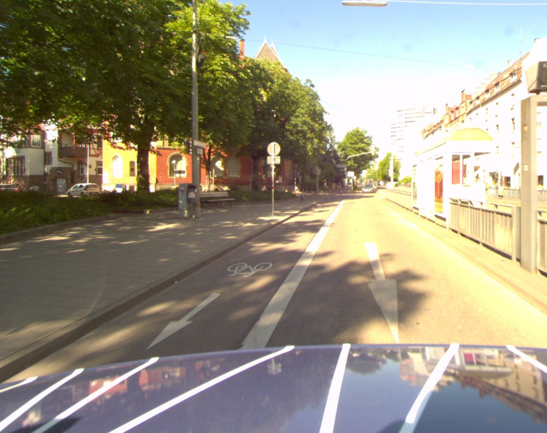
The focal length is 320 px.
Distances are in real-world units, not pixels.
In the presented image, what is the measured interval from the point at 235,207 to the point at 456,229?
13.6m

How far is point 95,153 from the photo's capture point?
170 ft

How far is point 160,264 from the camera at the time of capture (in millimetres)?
7088

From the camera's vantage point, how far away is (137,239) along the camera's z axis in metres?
9.46

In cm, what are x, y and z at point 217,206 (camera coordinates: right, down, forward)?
(-278, -59, 1890)

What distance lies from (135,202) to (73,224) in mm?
5197

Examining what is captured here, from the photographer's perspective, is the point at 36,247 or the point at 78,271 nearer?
the point at 78,271

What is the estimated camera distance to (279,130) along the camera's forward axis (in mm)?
24391

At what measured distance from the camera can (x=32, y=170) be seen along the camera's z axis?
53059mm

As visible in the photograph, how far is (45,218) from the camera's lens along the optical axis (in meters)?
10.6

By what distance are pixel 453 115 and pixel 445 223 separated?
230 feet

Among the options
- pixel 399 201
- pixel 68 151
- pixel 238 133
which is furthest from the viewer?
pixel 68 151

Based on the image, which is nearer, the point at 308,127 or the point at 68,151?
the point at 308,127

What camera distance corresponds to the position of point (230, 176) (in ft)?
137

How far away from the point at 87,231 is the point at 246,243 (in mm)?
4814

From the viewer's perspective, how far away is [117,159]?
41.9 metres

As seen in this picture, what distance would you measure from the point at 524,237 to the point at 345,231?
6.55 metres

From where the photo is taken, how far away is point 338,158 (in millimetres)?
59988

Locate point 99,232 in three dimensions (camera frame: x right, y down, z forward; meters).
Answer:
(-4.66, 0.39, 10.54)

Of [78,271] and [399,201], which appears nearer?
[78,271]

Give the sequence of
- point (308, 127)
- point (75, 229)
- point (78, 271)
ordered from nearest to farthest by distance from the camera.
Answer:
point (78, 271)
point (75, 229)
point (308, 127)

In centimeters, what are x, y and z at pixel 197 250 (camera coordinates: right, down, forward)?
(-164, 75, 823)

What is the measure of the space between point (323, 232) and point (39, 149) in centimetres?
5531
